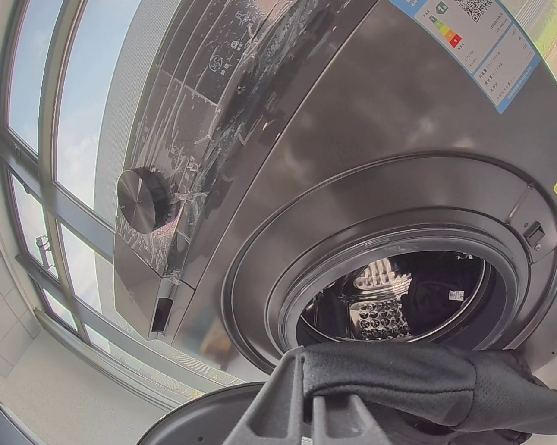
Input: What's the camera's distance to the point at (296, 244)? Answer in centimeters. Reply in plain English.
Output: I'd say 20 cm.
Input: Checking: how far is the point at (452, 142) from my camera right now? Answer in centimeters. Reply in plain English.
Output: About 12 cm.
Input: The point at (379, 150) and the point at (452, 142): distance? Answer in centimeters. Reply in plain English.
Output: About 5 cm apart.
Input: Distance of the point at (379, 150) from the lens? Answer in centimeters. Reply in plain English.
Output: The depth is 14 cm.
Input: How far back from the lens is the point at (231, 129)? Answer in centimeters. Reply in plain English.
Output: Estimated at 15 cm.
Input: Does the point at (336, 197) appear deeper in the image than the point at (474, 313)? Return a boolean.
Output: false
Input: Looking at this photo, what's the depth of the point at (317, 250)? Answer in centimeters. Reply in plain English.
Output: Depth: 20 cm.
